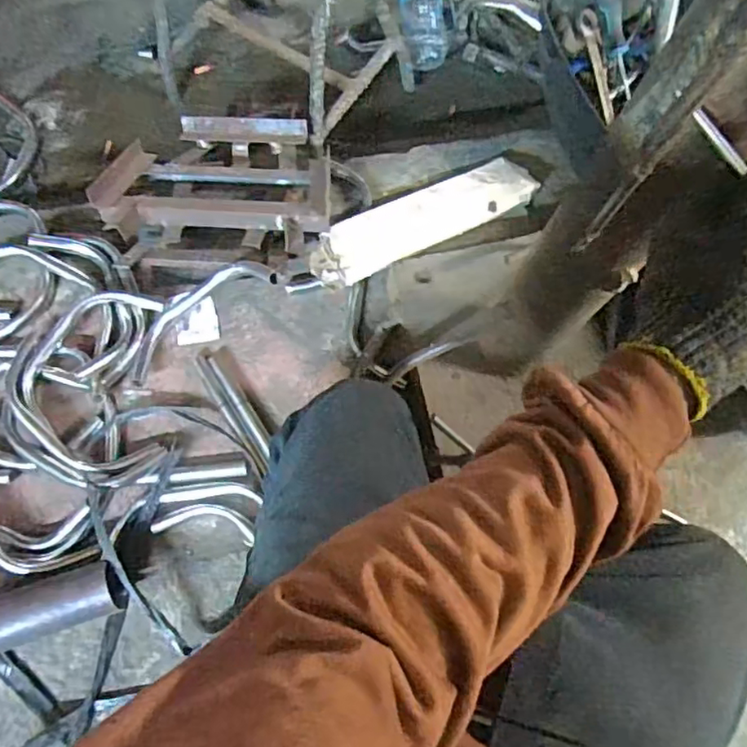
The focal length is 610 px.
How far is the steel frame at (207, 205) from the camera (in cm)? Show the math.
Edge pixels: (84, 191), (331, 191)
Actual size ≈ 35.1 cm
Size in pixels = 331 − 84 = 247 px
Distance = focal length × actual size / size in pixels = 610 × 35.1 / 247 = 86.7 cm
